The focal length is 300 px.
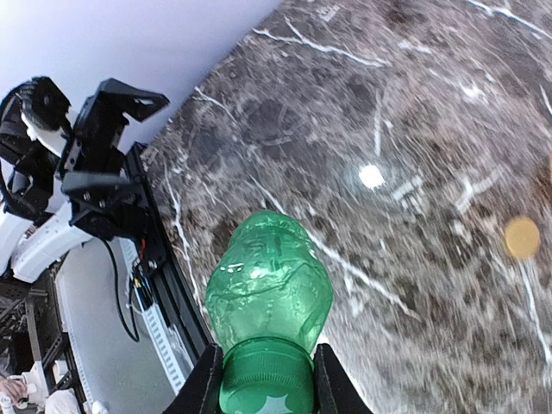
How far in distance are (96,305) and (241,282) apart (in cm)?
61.9

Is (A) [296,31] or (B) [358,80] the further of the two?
(A) [296,31]

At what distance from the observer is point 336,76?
373 millimetres

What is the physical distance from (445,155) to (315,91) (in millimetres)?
197

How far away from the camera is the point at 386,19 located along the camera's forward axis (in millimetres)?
348

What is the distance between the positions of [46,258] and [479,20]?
2.503 feet

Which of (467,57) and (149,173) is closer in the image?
(467,57)

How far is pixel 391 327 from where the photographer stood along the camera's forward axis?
10.57 inches

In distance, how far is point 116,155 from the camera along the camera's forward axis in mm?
294

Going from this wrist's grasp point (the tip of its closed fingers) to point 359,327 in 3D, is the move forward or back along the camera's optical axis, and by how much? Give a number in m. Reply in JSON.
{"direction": "forward", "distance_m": 0.193}

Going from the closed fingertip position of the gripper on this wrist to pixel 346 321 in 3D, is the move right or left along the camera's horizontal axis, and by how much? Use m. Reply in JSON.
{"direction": "right", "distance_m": 0.084}

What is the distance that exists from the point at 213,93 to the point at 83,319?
605 mm

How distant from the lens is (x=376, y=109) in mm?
332

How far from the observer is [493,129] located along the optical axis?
250mm

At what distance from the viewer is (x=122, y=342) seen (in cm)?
49.1

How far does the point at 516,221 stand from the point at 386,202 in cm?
14.2

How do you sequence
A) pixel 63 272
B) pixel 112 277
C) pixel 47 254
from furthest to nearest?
pixel 63 272
pixel 112 277
pixel 47 254

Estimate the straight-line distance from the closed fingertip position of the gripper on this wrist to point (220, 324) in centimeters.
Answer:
2.7

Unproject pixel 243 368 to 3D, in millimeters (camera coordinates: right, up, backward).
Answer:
(-7, -48, -79)

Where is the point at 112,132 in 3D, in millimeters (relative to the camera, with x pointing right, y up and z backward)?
(-174, 85, -293)

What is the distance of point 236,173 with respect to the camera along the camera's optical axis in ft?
1.399

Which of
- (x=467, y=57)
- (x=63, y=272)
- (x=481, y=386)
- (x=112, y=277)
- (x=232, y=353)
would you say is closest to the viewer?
(x=232, y=353)

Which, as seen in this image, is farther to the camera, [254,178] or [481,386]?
[254,178]

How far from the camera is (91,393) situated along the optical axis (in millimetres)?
524

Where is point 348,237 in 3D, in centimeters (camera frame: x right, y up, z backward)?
(8.8, -3.3, -31.7)

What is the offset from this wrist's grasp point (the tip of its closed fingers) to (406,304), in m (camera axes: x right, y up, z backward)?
(0.140, -0.046, -0.173)

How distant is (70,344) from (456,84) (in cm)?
97.9
